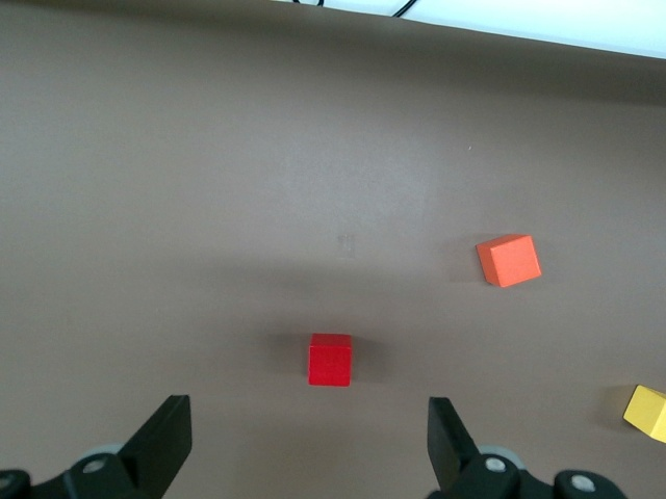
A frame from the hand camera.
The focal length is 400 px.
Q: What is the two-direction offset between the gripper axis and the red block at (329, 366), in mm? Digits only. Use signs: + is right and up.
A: 2, -95
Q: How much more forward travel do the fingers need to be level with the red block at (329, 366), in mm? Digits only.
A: 297
